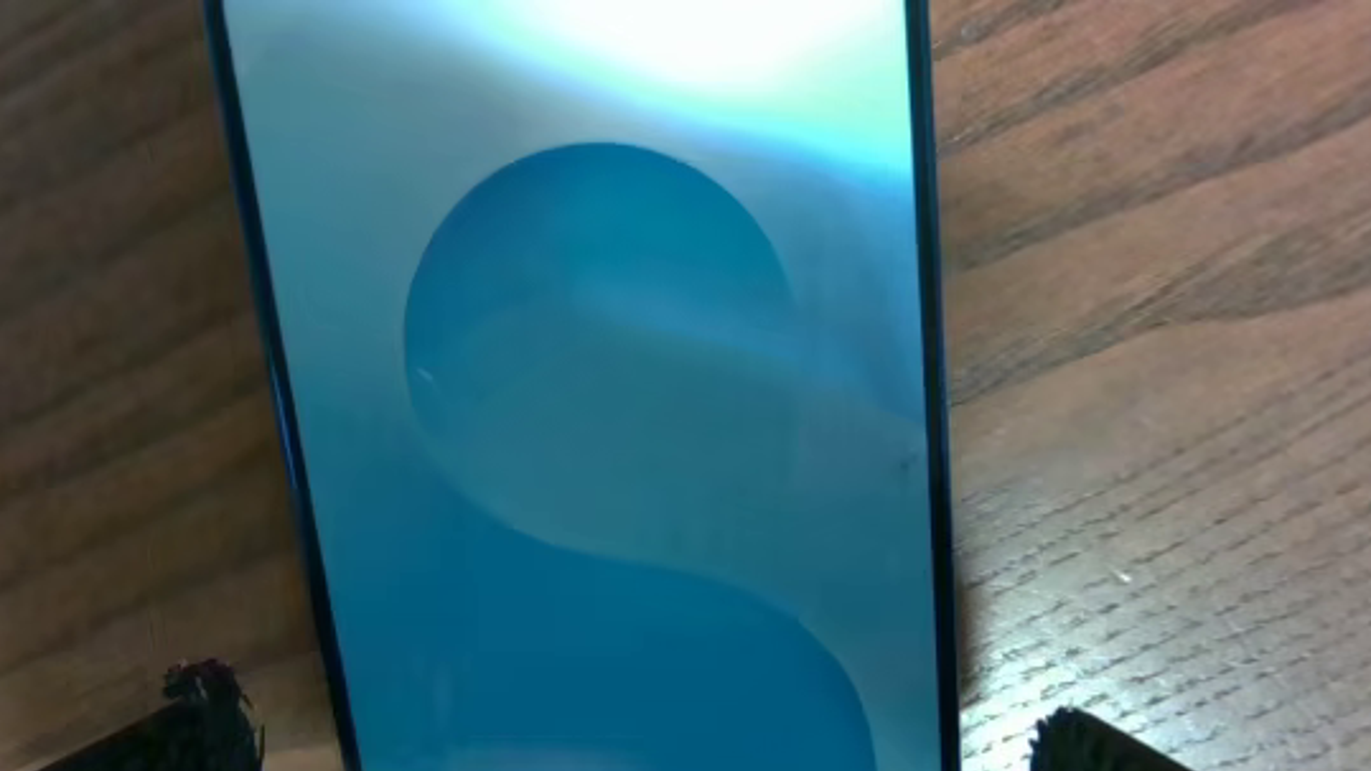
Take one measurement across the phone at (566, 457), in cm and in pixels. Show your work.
Real size ≈ 7.8 cm
Edges: (292, 468), (945, 444)
Apparent size = √((945 - 292)² + (468 - 444)²) = 653 px
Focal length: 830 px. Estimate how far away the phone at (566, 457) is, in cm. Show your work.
Distance = focal length × real size / apparent size = 830 × 7.8 / 653 = 9.9 cm
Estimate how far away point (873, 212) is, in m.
0.093
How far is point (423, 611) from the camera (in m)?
0.097
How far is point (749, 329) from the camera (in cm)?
9.3
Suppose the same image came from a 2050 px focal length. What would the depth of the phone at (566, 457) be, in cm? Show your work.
Distance = focal length × real size / apparent size = 2050 × 7.8 / 653 = 24.5 cm
